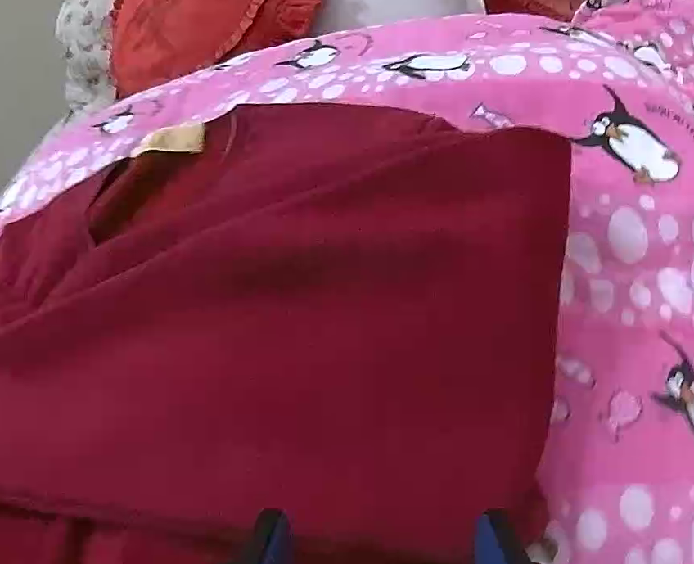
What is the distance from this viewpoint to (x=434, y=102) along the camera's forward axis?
0.808 ft

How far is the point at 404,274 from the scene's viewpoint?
0.550 feet

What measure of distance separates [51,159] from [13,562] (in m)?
0.346

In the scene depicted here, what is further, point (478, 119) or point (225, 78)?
point (225, 78)

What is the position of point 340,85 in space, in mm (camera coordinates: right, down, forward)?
(-5, -116, 280)

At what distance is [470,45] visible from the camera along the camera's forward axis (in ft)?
0.960

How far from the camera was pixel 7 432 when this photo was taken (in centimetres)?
22.0

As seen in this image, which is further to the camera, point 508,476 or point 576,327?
point 576,327

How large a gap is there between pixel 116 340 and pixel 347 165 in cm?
13.1

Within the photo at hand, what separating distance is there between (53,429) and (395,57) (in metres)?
0.286

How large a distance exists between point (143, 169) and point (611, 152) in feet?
0.814

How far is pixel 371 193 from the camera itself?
0.184 metres

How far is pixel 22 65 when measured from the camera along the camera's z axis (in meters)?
1.161

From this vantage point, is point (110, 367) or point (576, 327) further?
point (110, 367)

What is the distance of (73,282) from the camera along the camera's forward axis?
0.247m

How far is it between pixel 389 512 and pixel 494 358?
0.180 feet

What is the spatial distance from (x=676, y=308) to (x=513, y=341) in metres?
0.099

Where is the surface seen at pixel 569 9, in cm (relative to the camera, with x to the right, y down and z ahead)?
(29.5, -40.5, 59.2)

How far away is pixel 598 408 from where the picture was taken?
15.1cm

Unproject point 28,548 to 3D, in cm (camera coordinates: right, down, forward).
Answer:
(-16.4, 12.1, 18.9)

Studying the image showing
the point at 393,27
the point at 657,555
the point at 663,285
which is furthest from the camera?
the point at 393,27

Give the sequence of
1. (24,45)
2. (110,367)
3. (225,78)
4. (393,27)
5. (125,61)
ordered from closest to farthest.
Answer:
(110,367) < (393,27) < (225,78) < (125,61) < (24,45)

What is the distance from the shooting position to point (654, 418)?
14.9 centimetres
